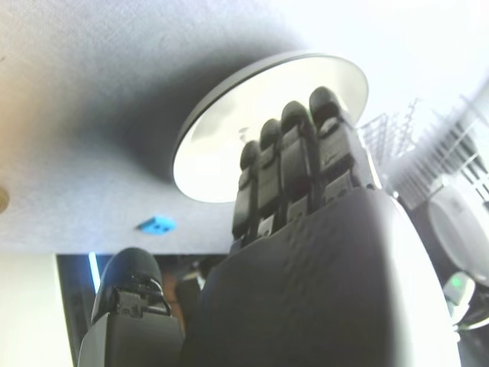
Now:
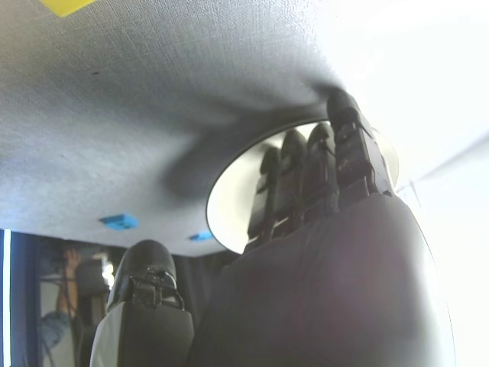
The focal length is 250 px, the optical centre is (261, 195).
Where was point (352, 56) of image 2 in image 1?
out of view
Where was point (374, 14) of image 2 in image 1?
out of view
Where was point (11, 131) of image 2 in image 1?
out of view
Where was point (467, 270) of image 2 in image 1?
out of view
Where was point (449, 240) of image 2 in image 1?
out of view
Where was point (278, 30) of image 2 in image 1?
out of view
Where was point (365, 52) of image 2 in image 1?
out of view
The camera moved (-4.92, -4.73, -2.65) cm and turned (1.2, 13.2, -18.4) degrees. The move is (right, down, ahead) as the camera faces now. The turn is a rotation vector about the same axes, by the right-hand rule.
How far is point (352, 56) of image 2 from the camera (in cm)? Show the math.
In image 1: out of view, so can't triangulate
Depth ≈ 12.9 cm
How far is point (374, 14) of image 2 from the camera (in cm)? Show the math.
In image 1: out of view, so can't triangulate
Depth ≈ 10.9 cm
